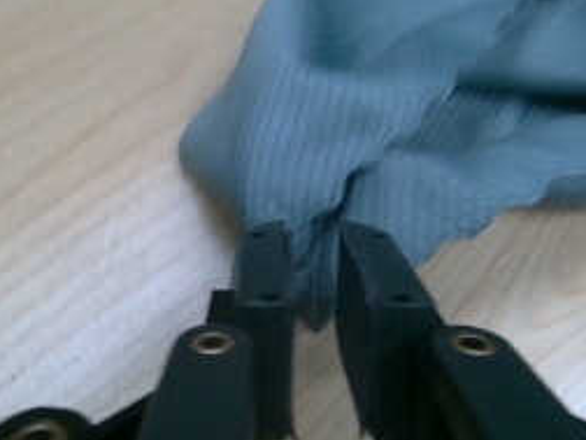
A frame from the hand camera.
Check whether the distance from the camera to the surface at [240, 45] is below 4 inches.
no
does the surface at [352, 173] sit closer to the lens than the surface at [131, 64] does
yes
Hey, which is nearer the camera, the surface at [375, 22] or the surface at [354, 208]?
Of the surface at [354, 208] and the surface at [375, 22], the one nearer the lens is the surface at [354, 208].
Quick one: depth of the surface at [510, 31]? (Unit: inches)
Looking through the camera, the surface at [510, 31] is about 6.7 inches away.
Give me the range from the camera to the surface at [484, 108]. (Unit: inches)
The depth of the surface at [484, 108] is 6.2 inches.
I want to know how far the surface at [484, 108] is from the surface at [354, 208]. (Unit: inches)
The direct distance between the surface at [484, 108] and the surface at [354, 208] works out to 3.0 inches.
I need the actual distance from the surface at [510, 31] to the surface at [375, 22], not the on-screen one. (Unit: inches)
distance from the surface at [510, 31] to the surface at [375, 22] is roughly 1.8 inches
